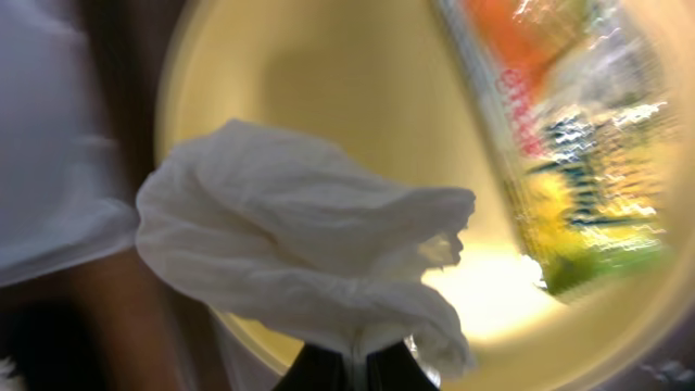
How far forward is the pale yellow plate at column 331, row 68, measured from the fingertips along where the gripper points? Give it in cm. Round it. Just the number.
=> 6
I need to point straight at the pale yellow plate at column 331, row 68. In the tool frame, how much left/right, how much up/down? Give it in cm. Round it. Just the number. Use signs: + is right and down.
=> -1, -6
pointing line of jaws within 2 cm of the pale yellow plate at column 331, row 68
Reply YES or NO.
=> NO
